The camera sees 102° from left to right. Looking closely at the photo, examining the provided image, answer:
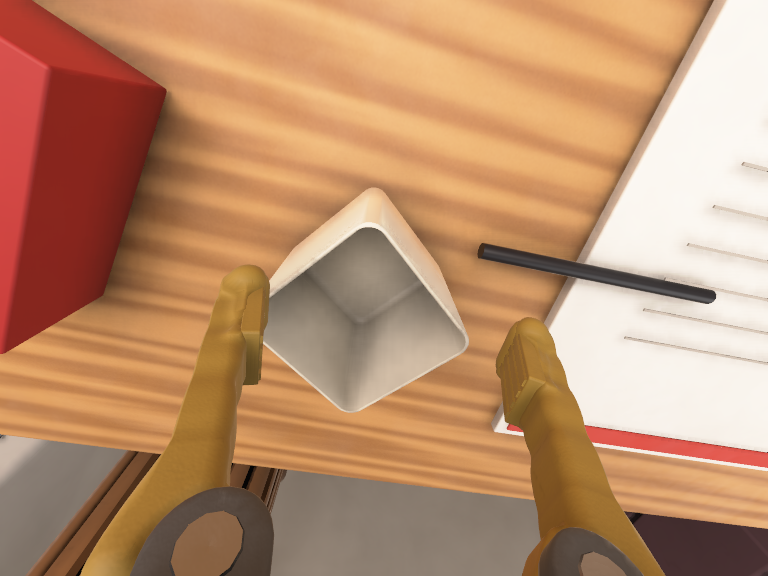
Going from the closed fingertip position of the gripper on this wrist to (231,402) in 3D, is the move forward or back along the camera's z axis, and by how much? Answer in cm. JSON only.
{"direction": "back", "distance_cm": 6.3}

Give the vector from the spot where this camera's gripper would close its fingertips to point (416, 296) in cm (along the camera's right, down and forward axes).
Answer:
(2.3, -0.7, 11.5)

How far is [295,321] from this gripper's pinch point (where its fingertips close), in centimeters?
8.8

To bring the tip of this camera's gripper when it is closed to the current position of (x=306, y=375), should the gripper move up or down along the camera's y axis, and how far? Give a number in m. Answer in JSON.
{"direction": "down", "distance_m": 0.037}

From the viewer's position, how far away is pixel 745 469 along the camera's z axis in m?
0.377

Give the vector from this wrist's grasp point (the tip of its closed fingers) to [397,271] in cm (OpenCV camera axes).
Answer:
(0.8, -2.7, 11.9)

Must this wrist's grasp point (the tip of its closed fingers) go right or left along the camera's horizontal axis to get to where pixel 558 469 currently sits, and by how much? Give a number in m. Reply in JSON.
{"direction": "right", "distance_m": 0.040}

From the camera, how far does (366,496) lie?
1479 millimetres

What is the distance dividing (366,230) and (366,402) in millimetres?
124

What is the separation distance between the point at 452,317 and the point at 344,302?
128 mm

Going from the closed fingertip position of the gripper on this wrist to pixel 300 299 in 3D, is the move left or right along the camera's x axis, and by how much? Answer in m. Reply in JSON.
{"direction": "left", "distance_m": 0.062}

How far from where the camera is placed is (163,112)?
0.204m

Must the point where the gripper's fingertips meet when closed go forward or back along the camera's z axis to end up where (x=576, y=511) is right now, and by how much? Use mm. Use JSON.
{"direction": "back", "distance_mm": 69}

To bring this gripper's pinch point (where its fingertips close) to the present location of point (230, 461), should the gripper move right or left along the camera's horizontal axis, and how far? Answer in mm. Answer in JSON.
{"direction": "left", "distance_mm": 37}

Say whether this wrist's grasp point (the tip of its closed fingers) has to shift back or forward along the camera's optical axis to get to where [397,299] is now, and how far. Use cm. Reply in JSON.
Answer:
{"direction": "forward", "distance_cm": 12.9}

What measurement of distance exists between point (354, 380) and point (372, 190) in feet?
0.426

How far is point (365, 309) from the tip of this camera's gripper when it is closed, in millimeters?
137

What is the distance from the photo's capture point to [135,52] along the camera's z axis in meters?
0.190

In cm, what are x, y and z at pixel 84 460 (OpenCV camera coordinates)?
(-103.1, 59.4, 107.2)

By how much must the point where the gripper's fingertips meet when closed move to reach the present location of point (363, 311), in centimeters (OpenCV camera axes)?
(-2.1, 0.7, 13.6)
